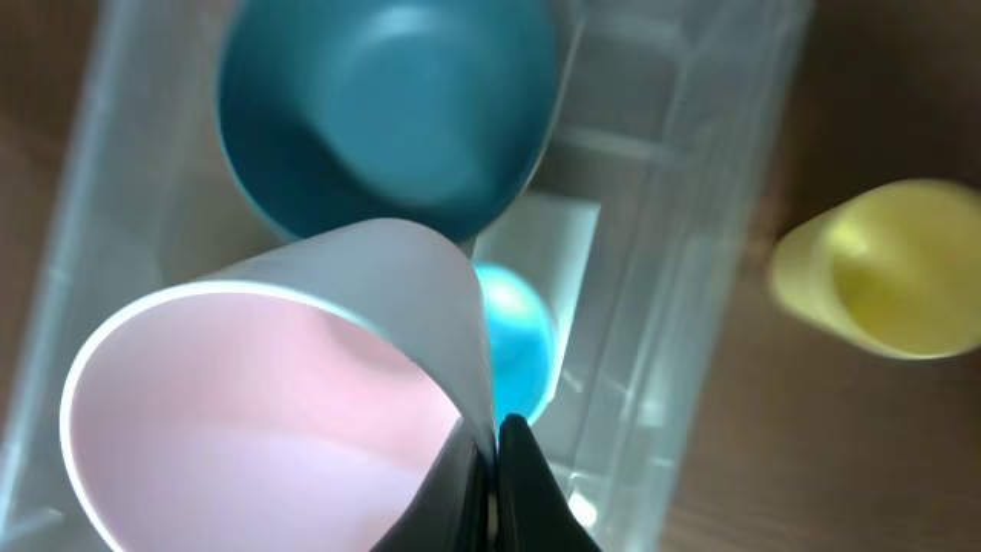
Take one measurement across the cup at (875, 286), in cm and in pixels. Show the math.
True size ≈ 7.1 cm
Opposite edges: (875, 190), (875, 351)
Apparent size = 351 - 190 = 161 px
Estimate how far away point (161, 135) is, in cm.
36.1
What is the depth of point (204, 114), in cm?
35.6
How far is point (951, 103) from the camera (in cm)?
28.5
